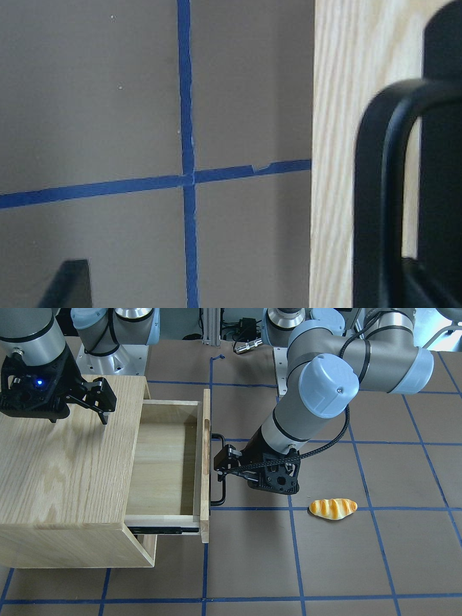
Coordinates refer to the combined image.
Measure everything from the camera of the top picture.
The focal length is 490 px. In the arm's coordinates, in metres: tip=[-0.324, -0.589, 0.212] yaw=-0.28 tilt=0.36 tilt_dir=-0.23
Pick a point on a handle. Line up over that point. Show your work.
Handle: pixel (374, 251)
Spot straight below the gripper: (121, 158)
Gap right in the image: about 0.025 m
Gap up in the image: about 0.018 m (as if seen from straight overhead; perspective puts the point's pixel below the landing spot)
Image right, in the arm's axes = (cos(yaw), sin(yaw)) = (cos(-0.28), sin(-0.28)) = (0.961, -0.276)
Image up, in the arm's axes = (-sin(yaw), cos(yaw)) = (0.276, 0.961)
Move = gap right * image right + gap up * image up = 0.025 * (0.961, -0.276) + 0.018 * (0.276, 0.961) = (0.029, 0.010) m
Goal = tip + move = (-0.324, -0.589) + (0.029, 0.010) = (-0.295, -0.579) m
Distance to move = sqrt(0.029^2 + 0.010^2) = 0.031 m
Already lined up (within 0.02 m)? 0.031 >= 0.02, so no
